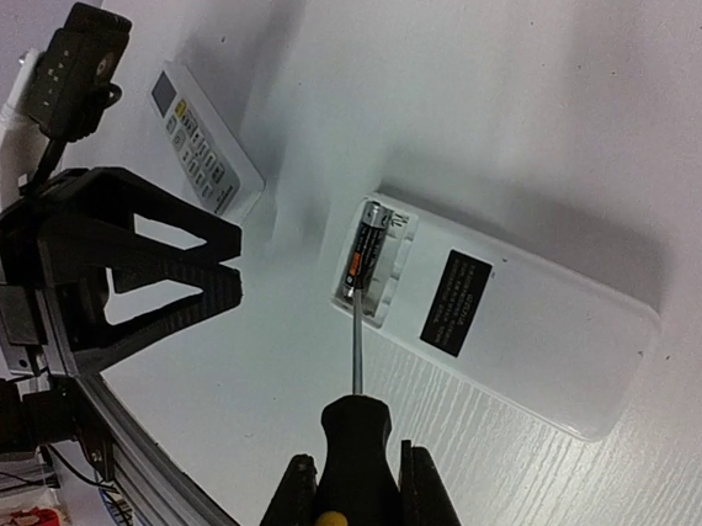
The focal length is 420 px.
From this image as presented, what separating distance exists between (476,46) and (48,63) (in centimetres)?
17.3

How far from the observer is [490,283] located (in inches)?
5.72

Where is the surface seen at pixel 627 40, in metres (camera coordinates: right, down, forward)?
(0.107, -0.086, 0.124)

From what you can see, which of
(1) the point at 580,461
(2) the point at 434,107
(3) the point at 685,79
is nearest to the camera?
(3) the point at 685,79

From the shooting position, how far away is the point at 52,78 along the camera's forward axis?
0.120 m

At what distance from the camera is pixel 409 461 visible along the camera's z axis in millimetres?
84

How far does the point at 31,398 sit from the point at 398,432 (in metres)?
0.428

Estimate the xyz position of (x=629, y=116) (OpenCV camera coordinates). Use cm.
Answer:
(10.4, -5.4, 12.7)

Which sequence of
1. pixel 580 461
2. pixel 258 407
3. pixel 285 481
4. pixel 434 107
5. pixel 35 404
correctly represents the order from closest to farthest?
pixel 285 481 < pixel 580 461 < pixel 434 107 < pixel 258 407 < pixel 35 404

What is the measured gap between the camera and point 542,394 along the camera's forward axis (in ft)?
0.440

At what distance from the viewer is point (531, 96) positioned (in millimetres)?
149

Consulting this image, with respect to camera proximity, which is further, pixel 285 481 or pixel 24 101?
pixel 24 101

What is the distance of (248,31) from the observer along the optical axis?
24.5 centimetres

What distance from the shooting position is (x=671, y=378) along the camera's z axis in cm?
12.1

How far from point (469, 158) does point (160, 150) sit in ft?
0.808

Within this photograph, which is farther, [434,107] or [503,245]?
[434,107]

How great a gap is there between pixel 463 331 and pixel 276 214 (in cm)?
12.5

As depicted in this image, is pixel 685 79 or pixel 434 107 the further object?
pixel 434 107

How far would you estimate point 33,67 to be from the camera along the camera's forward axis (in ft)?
0.381

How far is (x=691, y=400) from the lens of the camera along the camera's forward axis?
0.378 ft

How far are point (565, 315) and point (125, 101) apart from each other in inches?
15.92

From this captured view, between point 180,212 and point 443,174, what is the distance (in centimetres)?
12.4

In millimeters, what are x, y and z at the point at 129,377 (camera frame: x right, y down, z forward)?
(-205, 106, 347)
